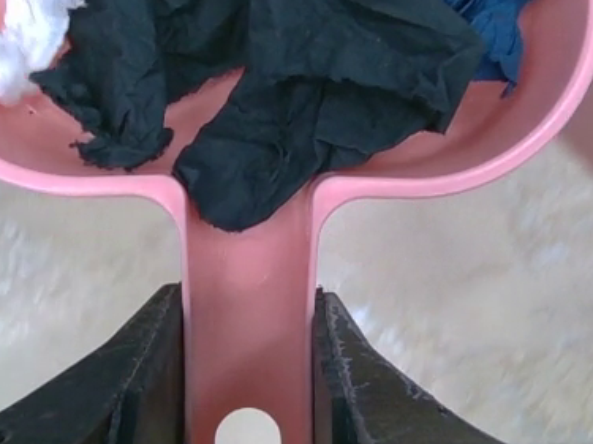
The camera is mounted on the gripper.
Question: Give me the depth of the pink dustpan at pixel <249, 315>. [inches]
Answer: 5.1 inches

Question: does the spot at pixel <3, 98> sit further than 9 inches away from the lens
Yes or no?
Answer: No

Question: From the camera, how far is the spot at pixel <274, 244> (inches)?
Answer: 5.1 inches

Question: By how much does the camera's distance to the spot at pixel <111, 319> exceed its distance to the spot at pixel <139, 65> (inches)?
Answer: 13.4 inches

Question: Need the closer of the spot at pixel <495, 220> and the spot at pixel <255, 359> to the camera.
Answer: The spot at pixel <255, 359>

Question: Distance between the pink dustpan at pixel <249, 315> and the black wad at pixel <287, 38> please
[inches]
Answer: 2.1 inches

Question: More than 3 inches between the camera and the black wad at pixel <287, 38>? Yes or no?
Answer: Yes

